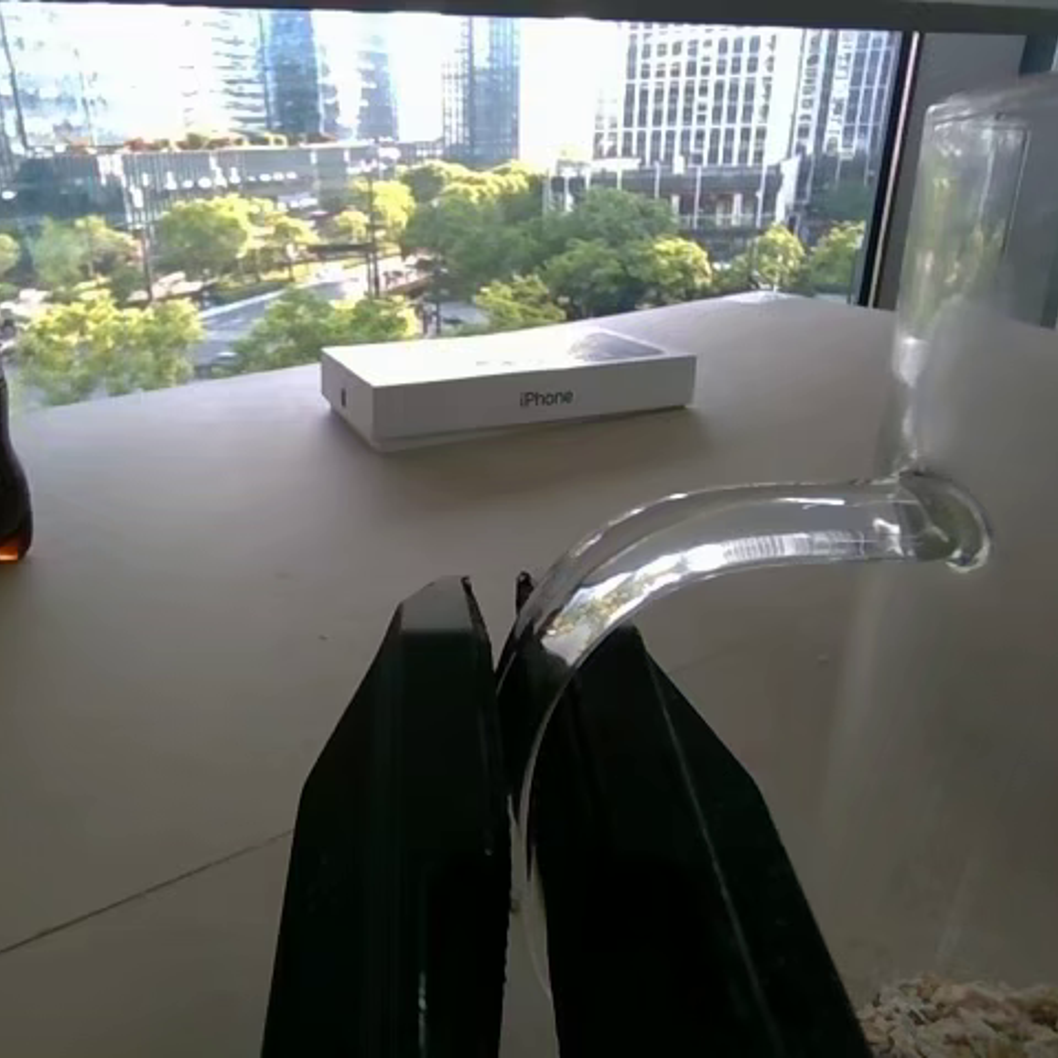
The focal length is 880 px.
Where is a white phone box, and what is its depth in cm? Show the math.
Pixel: (503, 380)
Endpoints: (326, 402), (694, 363)
Apparent size = √((694 − 326)² + (402 − 363)²) = 370 px
Physical size ≈ 18.9 cm
Distance = focal length × physical size ÷ apparent size = 880 × 18.9 ÷ 370 = 45.0 cm
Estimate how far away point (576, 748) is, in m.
0.069
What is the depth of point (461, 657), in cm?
7.3
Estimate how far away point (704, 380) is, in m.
0.489
